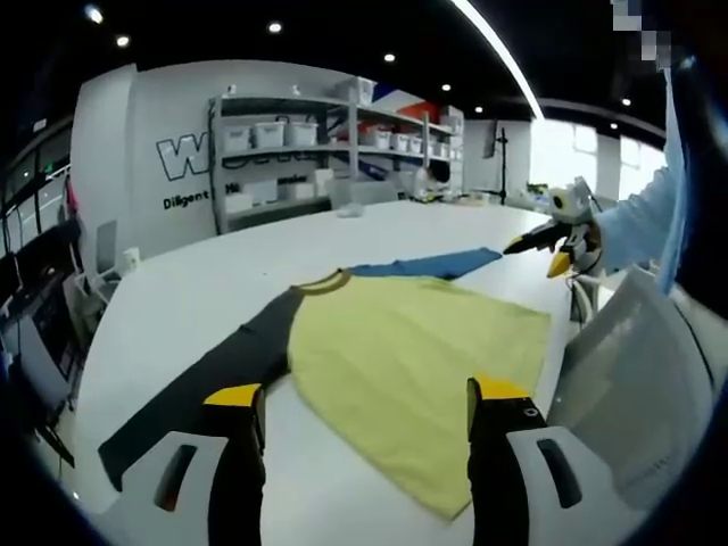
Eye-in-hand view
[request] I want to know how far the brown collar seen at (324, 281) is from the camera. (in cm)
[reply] Roughly 48.8 cm.
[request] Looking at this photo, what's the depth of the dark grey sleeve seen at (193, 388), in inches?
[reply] Close to 8.4 in.
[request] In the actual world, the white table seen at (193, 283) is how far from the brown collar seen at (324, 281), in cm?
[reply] About 34.6 cm, straight-line.
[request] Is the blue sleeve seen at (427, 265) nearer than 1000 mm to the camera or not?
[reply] Yep.
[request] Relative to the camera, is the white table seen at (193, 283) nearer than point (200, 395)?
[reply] Nope.
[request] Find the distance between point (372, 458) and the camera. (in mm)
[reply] It's roughly 166 mm from the lens.
